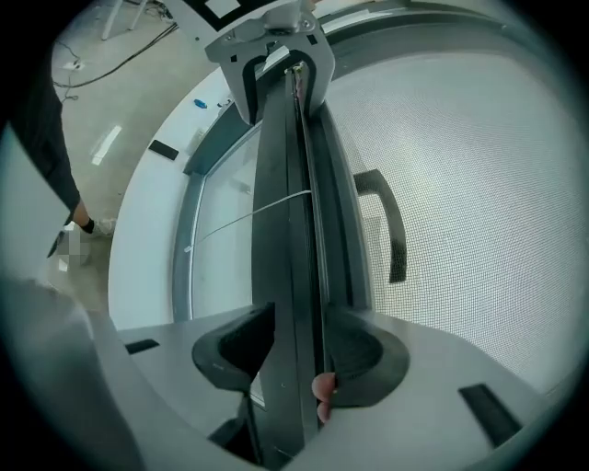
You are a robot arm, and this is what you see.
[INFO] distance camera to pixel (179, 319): 47 cm.
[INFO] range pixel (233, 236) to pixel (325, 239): 38 cm.
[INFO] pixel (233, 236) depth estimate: 42 cm.
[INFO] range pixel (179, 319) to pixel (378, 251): 80 cm.
